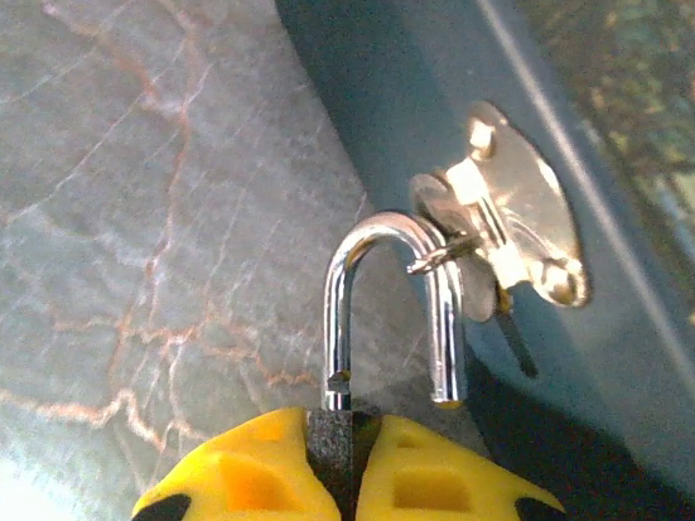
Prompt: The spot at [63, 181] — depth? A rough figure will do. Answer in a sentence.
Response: Relative to the camera, the spot at [63, 181] sits at a depth of 4 inches.

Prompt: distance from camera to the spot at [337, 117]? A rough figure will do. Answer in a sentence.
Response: Along the camera's viewing axis, the spot at [337, 117] is 4 inches out.

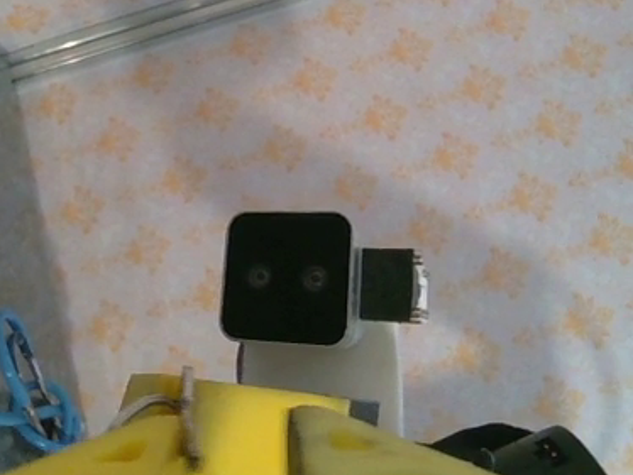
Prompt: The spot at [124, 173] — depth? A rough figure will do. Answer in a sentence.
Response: Relative to the camera, the spot at [124, 173] sits at a depth of 30 inches.

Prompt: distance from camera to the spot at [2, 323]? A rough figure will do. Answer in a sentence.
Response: Along the camera's viewing axis, the spot at [2, 323] is 18 inches out.

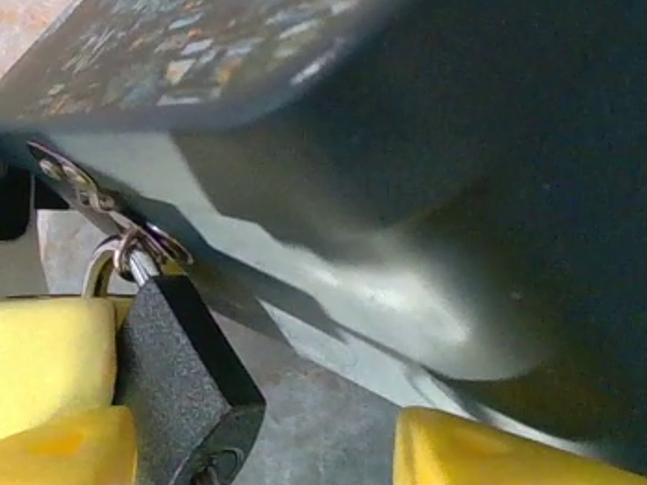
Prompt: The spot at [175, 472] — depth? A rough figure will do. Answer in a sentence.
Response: Relative to the camera, the spot at [175, 472] sits at a depth of 4 inches.

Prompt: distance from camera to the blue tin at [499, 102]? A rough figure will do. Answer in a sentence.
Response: Along the camera's viewing axis, the blue tin at [499, 102] is 2 inches out.

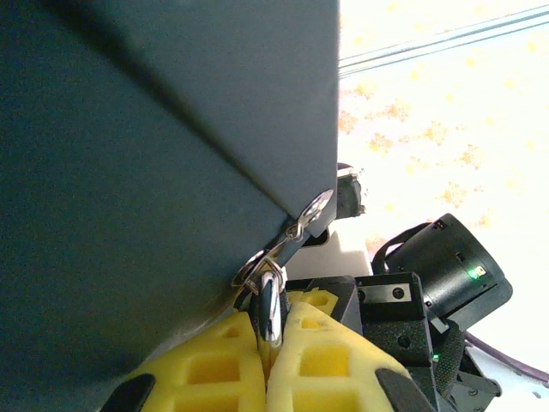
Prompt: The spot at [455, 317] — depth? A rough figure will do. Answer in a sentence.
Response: Relative to the camera, the spot at [455, 317] sits at a depth of 9 inches.

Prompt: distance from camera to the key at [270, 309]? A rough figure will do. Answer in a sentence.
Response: Along the camera's viewing axis, the key at [270, 309] is 3 inches out.

